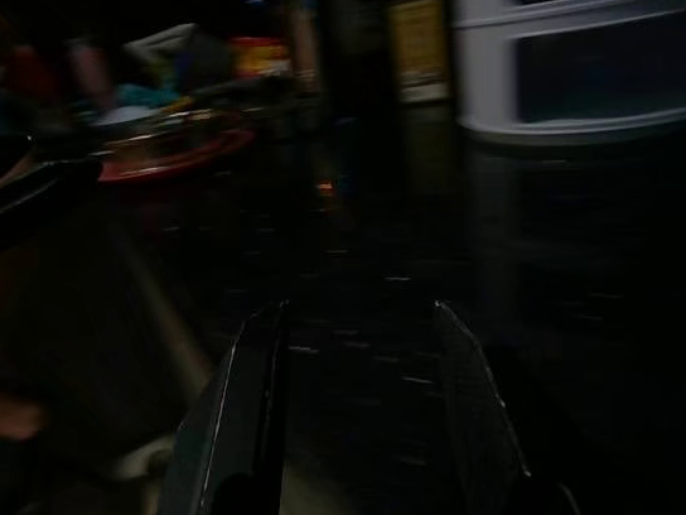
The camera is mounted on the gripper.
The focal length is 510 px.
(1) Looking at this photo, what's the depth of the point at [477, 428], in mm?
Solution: roughly 83 mm
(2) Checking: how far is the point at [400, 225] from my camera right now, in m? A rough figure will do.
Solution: roughly 0.33 m
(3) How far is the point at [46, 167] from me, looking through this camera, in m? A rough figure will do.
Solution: roughly 0.24 m
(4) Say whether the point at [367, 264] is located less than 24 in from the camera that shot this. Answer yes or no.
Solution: yes
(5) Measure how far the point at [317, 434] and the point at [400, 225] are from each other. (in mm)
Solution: roughly 179 mm
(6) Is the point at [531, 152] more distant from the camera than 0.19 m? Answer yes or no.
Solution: yes
